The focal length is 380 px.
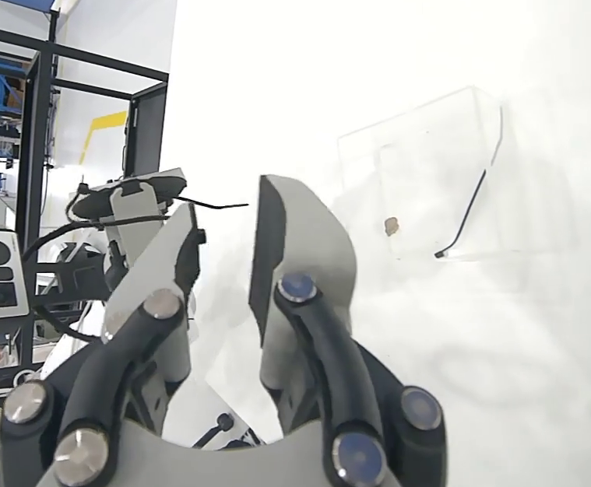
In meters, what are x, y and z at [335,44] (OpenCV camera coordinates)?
(0.037, -0.173, 0.322)

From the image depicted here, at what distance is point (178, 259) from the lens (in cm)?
10.0

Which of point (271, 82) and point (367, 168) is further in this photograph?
point (271, 82)

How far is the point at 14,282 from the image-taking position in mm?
234

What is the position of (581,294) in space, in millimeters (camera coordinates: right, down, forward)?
(145, 26, 216)

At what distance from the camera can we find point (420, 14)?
10.40 inches

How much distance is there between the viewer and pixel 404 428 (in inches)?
2.89

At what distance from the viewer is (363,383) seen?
0.241ft

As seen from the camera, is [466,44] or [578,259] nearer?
[578,259]

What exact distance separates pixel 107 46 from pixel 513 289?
3141 mm

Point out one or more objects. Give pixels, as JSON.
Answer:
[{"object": "clear plastic box", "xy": [425, 141]}]

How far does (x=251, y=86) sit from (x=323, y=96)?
116 millimetres

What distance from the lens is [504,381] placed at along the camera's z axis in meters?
0.246

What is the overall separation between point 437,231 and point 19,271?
286 millimetres

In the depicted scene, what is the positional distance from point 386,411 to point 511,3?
0.836 ft

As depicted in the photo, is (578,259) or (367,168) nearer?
(578,259)

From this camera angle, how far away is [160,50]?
6.173 feet

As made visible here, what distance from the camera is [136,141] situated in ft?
3.582
